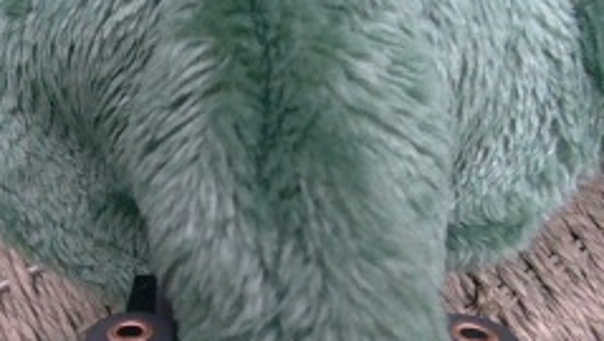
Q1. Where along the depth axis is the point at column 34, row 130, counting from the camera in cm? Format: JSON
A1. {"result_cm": 8.2}

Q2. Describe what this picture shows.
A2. A close-up of a furry green plush item with a seam down its middle, resting on a brown woven surface, with dark gripper parts at the bottom edge.

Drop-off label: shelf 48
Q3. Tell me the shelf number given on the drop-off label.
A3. Shelf 48

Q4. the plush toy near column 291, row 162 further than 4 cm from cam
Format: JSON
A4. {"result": true}

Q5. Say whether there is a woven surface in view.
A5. Yes, a woven surface is visible in the lower corners.

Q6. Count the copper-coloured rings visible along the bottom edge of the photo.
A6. There are two copper-coloured rings.

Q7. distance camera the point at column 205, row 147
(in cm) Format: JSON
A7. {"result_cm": 7.2}

